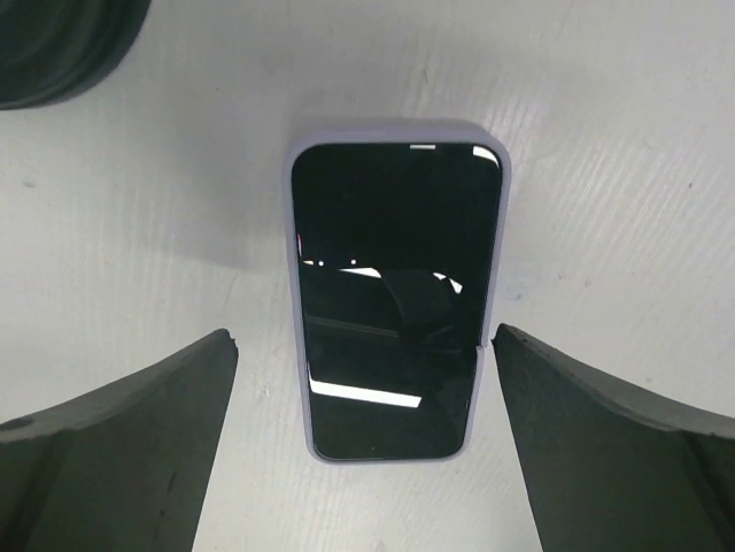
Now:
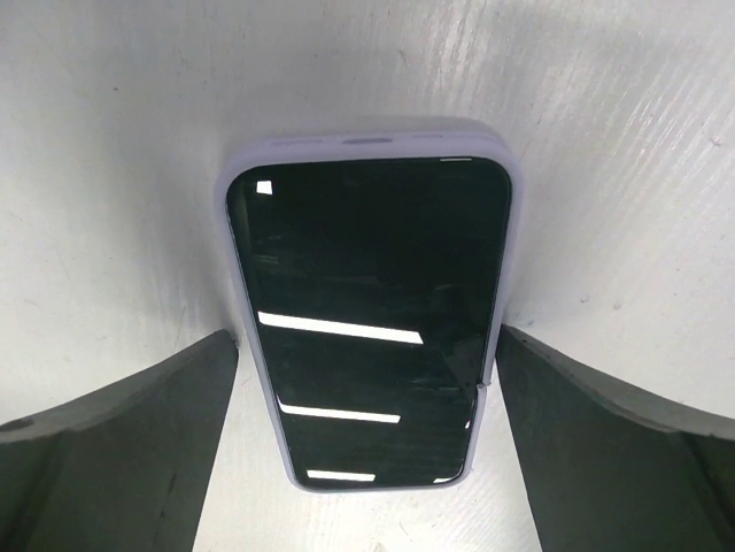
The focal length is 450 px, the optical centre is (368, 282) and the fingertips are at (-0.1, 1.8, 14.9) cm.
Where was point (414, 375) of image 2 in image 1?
[423, 337]
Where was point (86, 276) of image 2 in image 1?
[161, 241]
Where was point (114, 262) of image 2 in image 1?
[186, 230]
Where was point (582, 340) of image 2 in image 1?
[562, 315]
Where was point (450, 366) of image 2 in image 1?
[454, 330]
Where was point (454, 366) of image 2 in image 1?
[457, 330]
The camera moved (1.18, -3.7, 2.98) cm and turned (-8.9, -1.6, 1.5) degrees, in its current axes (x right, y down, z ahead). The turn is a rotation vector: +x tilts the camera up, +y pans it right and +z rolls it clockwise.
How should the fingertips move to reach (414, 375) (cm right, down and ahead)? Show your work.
Match in image 1: (423, 337)
Lens distortion: small
With the camera's turn undone = (423, 337) rotated by (8.9, 1.6, -1.5) degrees = (436, 265)
Disparity in y = 265 - 375 = -110 px
Pixels from centre = 265 - 282 = -17 px
Depth = (focal length · move down - pixels from centre · move ahead) / disparity = (450 · (-3.7) - (-17) · 2.98) / (-110) = (-1665 - (-50.66)) / (-110) = -1614.34 / (-110) = 14.7 cm
Right of the camera = (x - centre x) · depth / focal length = (414 - 368) · 14.7 / 450 = 1.5 cm
Down from the camera = (y - centre y) · depth / focal length = (375 - 282) · 14.7 / 450 = 3.0 cm
From the fingertips = (right, down, depth) - fingertips = (1.5, 3.0, 14.7) - (-0.1, 1.8, 14.9) = (1.6, 1.2, -0.2) cm
Would closing now pinch that exact spot? yes
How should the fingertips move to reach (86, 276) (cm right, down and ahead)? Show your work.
Match in image 1: (161, 241)
Lens distortion: small
With the camera's turn undone = (161, 241) rotated by (8.9, 1.6, -1.5) degrees = (169, 175)
Disparity in y = 175 - 276 = -101 px
Pixels from centre = 175 - 282 = -107 px
Depth = (focal length · move down - pixels from centre · move ahead) / disparity = (450 · (-3.7) - (-107) · 2.98) / (-101) = (-1665 - (-318.86)) / (-101) = -1346.14 / (-101) = 13.3 cm
Right of the camera = (x - centre x) · depth / focal length = (86 - 368) · 13.3 / 450 = -8.3 cm
Down from the camera = (y - centre y) · depth / focal length = (276 - 282) · 13.3 / 450 = -0.2 cm
From the fingertips = (right, down, depth) - fingertips = (-8.3, -0.2, 13.3) - (-0.1, 1.8, 14.9) = (-8.2, -2.0, -1.6) cm
Would closing now pinch that exact spot? no
